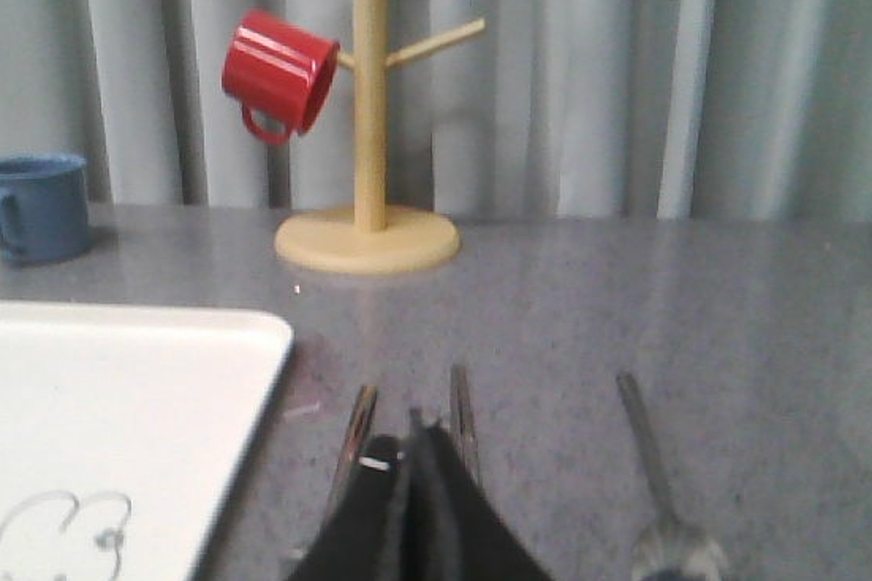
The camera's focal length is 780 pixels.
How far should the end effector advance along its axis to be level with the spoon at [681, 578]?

About 0.126 metres

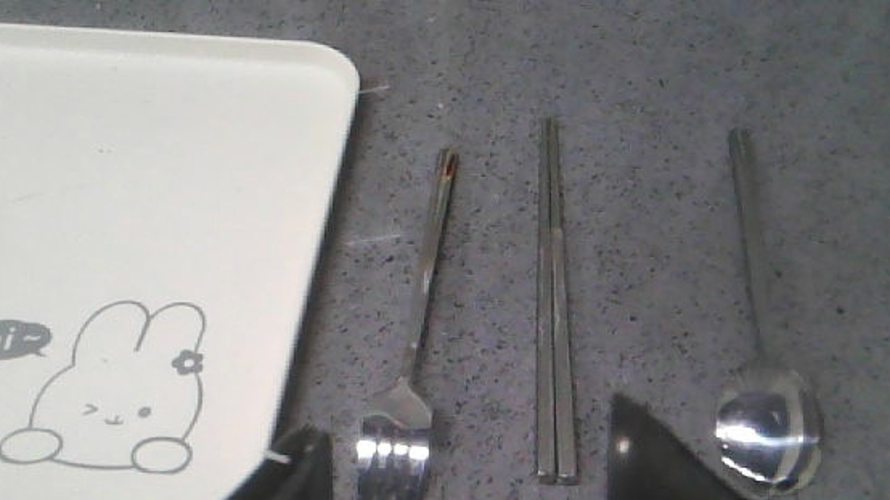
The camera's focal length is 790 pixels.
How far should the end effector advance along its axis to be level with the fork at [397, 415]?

About 0.140 metres

